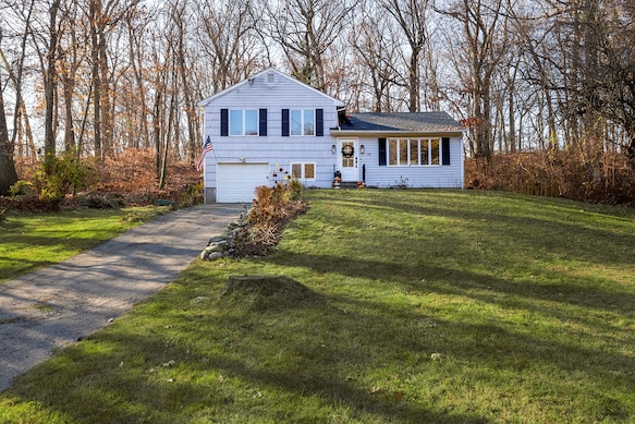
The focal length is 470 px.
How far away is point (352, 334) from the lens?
16.8 feet

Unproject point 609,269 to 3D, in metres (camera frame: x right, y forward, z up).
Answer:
(5.20, 8.32, -1.03)

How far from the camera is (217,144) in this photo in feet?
68.6

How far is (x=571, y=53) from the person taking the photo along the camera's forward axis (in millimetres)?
13345

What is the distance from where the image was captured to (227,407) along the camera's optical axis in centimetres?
362

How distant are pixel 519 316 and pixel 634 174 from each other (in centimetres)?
1487

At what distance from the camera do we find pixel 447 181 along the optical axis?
21133mm

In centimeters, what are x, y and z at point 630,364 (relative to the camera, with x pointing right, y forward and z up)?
(287, 428, -140)

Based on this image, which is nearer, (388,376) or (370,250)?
(388,376)

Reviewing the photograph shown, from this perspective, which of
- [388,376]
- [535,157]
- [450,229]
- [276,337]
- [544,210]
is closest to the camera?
[388,376]

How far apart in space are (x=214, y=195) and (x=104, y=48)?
41.1 feet

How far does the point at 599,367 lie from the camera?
4194 millimetres

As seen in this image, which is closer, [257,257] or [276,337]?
[276,337]

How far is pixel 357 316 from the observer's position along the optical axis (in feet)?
18.7

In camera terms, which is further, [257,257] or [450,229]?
[450,229]

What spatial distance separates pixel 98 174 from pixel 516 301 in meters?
19.9

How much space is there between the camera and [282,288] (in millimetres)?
6351

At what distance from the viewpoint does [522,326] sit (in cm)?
533

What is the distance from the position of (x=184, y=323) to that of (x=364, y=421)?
2.93 meters

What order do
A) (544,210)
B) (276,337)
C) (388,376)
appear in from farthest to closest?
(544,210) → (276,337) → (388,376)

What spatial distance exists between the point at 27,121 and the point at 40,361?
29.5m

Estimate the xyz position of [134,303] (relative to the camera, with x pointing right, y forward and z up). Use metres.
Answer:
(-2.57, 6.72, -1.28)

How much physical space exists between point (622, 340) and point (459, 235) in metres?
5.58
